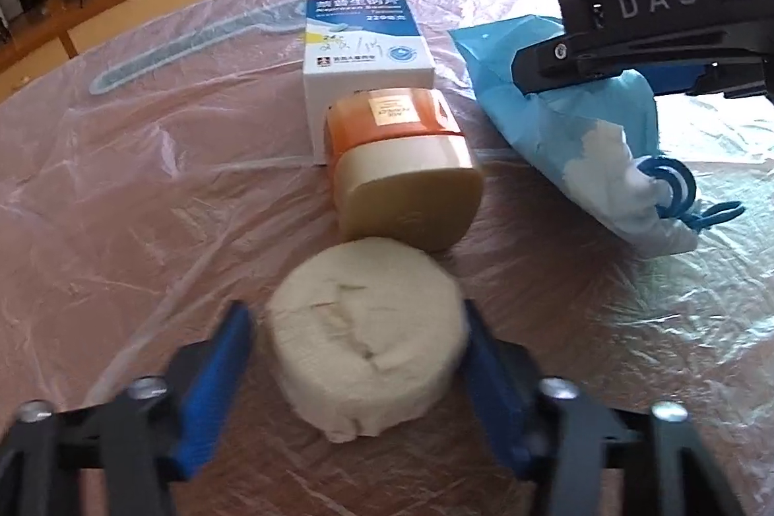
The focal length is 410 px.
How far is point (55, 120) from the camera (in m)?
0.195
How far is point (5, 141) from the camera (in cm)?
19.0
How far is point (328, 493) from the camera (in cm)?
9.2
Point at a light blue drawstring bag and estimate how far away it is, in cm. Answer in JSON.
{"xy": [590, 138], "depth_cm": 10.3}
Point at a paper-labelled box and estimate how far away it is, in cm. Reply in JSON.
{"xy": [366, 42], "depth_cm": 13.6}
